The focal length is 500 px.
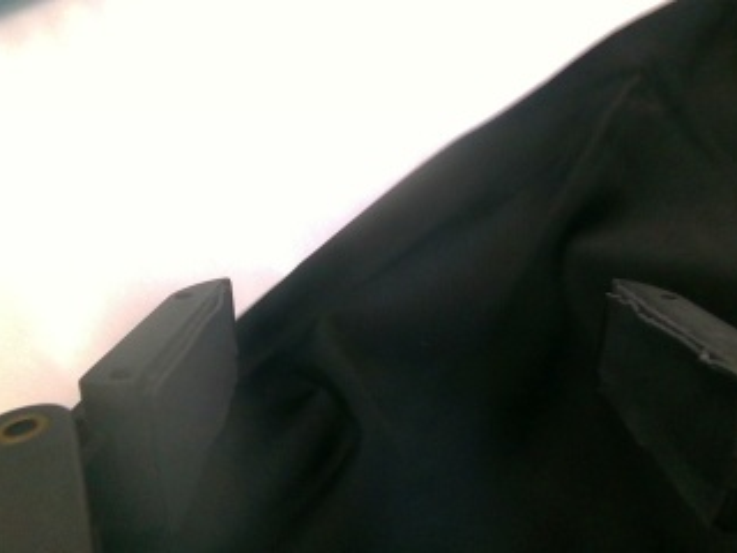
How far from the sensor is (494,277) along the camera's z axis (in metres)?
0.11

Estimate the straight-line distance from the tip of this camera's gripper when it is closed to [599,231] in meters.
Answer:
0.05

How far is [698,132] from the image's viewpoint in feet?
0.45

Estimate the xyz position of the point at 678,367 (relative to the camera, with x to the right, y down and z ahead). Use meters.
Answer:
(0.043, 0.013, 0.068)

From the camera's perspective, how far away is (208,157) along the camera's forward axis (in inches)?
5.67

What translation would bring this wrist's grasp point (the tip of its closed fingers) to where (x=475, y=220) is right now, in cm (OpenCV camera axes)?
(1.6, -2.0, 0.8)

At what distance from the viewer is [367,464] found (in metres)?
0.09

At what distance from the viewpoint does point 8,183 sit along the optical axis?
0.14 meters

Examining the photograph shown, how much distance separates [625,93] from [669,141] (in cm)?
1.9

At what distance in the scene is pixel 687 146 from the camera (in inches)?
5.32

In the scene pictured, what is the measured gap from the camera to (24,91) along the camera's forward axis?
160 millimetres

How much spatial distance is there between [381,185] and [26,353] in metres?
0.10

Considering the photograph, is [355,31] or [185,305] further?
[355,31]

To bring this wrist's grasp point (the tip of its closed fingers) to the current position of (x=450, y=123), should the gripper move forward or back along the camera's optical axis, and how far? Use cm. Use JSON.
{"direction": "forward", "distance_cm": 3.6}

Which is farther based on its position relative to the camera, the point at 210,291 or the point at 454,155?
the point at 454,155

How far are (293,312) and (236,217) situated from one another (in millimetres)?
40

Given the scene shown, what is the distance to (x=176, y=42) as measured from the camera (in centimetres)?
17.0

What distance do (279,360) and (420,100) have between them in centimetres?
9.4

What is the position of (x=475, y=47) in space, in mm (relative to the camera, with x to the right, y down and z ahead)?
(36, -76, 165)

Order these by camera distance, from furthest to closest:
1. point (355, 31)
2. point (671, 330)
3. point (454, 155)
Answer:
point (355, 31)
point (454, 155)
point (671, 330)

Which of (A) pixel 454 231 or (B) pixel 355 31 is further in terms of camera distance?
(B) pixel 355 31

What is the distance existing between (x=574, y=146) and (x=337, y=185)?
0.06 m

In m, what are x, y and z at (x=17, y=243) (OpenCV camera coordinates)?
(-0.092, -0.009, 0.131)

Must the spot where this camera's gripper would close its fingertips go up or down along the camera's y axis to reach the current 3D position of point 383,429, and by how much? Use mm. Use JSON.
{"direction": "down", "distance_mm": 23}

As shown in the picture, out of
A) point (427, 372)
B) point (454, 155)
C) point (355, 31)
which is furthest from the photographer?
point (355, 31)

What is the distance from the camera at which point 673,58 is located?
0.486 feet
